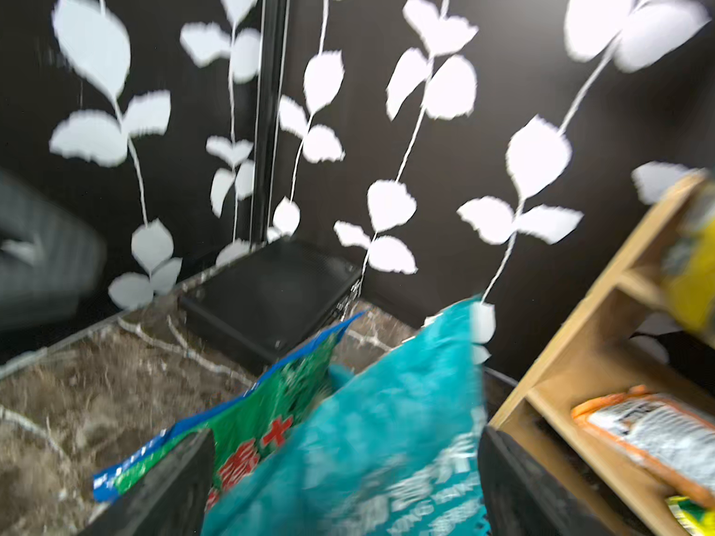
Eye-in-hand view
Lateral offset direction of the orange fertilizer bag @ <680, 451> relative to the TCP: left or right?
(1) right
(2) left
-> (1)
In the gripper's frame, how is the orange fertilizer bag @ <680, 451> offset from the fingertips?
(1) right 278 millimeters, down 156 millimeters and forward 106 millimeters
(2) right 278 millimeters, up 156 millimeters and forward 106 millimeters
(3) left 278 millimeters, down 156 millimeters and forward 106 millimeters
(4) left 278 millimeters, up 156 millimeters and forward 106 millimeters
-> (1)
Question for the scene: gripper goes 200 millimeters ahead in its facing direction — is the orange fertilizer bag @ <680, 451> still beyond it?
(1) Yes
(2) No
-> (2)
